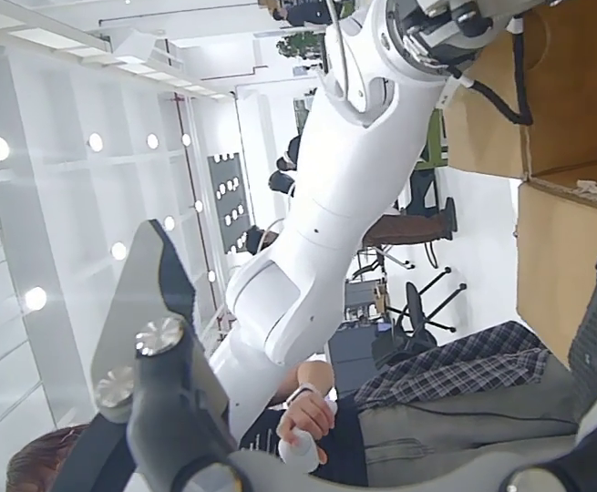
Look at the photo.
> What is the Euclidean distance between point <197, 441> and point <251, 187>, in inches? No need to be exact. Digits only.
267
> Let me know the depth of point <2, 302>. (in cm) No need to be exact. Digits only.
488
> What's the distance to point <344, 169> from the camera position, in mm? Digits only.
379
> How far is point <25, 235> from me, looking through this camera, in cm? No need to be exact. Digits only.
509
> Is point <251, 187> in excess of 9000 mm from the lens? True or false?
false
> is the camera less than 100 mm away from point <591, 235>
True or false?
false
